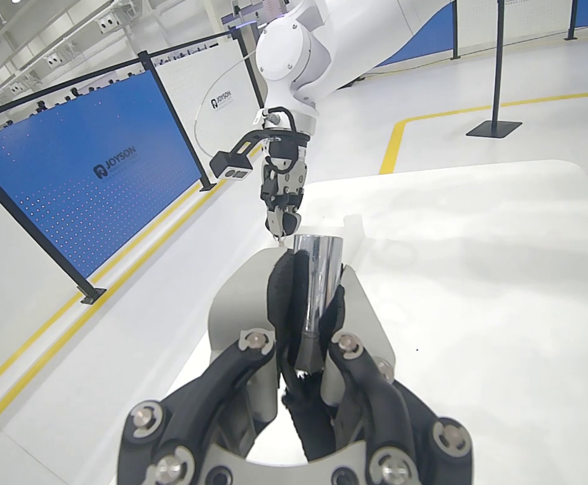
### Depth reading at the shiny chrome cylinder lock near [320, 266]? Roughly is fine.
Approx. 0.11 meters

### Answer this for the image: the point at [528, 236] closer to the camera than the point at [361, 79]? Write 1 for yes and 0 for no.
1

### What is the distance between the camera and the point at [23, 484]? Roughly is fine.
Approx. 0.92 meters

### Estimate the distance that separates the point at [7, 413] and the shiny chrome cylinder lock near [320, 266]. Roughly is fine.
Approx. 2.02 meters

